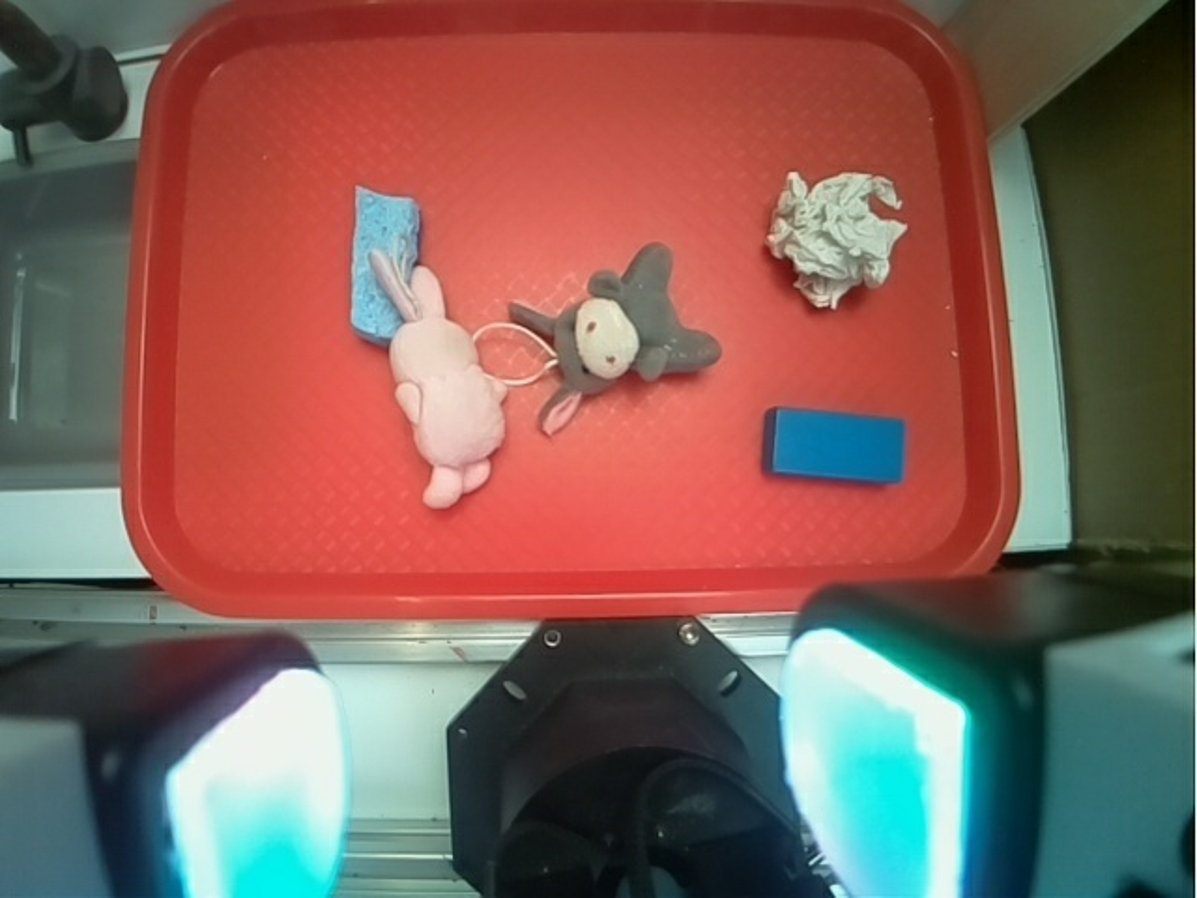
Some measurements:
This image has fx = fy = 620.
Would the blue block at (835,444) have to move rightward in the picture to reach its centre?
No.
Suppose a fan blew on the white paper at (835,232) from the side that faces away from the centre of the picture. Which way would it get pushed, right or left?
Left.
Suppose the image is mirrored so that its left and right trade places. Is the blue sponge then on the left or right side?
Right.
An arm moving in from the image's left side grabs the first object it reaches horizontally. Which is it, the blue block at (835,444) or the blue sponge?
The blue sponge.
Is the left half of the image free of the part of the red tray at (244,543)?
No.
